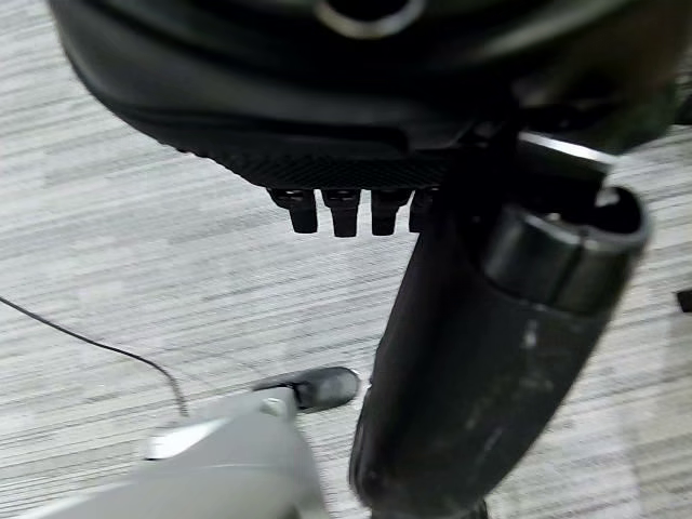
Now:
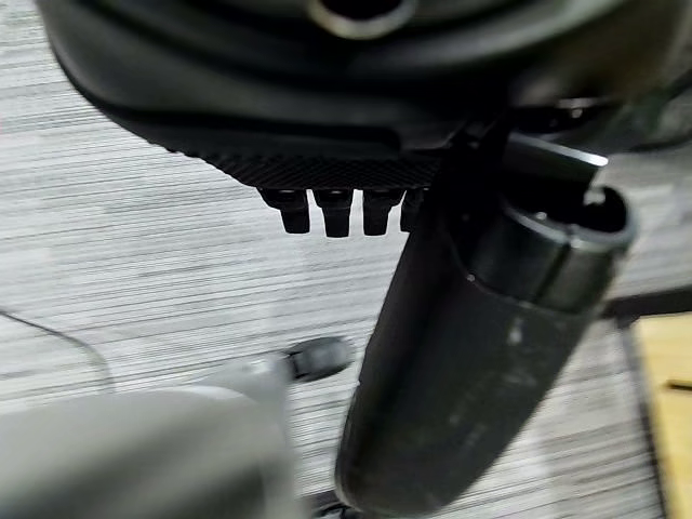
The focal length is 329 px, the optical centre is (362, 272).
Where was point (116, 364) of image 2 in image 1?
[188, 384]
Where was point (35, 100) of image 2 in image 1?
[99, 146]
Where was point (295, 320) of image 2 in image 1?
[349, 332]
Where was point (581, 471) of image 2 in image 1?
[677, 480]
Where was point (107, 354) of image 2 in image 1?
[180, 374]
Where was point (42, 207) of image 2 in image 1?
[115, 243]
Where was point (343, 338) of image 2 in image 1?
hidden
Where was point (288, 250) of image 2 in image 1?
[336, 262]
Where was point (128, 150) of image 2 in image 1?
[183, 183]
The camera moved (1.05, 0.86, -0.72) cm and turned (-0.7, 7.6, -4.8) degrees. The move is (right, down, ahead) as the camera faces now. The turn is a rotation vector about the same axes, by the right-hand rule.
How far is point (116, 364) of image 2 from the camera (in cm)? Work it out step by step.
In image 1: (188, 384)
Lens distortion: small
Corrected for the turn = (188, 384) rotated by (0.7, -7.6, 4.8) degrees = (119, 371)
Parallax in y = 371 - 364 = 7 px, too small to triangulate
Depth: about 55.2 cm
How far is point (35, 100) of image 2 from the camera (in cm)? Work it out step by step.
In image 1: (99, 146)
Lens distortion: small
Corrected for the turn = (99, 146) rotated by (0.7, -7.6, 4.8) degrees = (31, 99)
Parallax in x = 31 - 35 = -4 px, too small to triangulate
Depth: about 61.9 cm
